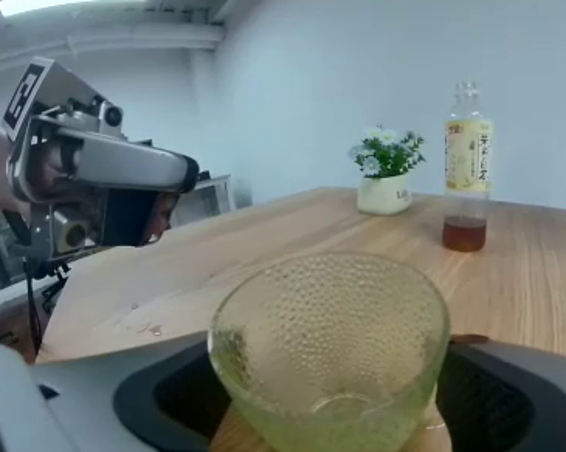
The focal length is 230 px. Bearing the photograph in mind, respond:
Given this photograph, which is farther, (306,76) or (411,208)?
(306,76)

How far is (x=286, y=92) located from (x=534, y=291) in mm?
1872

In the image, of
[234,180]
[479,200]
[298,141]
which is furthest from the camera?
[234,180]

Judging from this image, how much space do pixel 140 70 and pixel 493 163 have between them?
3.49m

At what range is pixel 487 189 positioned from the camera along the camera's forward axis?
0.21m

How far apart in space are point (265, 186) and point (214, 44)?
1.80 meters

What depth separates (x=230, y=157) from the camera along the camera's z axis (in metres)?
2.76

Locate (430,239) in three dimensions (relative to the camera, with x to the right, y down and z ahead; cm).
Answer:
(20.9, 2.0, 29.4)

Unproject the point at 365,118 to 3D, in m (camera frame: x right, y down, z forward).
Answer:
(0.442, -0.609, 1.186)

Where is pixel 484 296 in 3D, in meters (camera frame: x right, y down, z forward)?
(0.179, 0.067, 0.160)

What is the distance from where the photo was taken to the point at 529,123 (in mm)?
545

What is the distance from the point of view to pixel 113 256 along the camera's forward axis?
48.5cm

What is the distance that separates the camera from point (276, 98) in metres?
1.76

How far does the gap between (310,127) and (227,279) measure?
1.49 m

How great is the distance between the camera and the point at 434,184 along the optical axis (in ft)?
3.21

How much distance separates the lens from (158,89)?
2.57 metres

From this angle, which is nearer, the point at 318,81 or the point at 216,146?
the point at 318,81

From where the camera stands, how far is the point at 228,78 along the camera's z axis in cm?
229.4

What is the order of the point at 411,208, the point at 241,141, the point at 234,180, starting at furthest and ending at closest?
the point at 234,180 → the point at 241,141 → the point at 411,208

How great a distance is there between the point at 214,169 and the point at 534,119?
10.076 feet

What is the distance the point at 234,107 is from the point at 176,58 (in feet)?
4.04

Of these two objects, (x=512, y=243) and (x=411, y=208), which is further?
(x=411, y=208)

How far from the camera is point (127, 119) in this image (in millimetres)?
2506
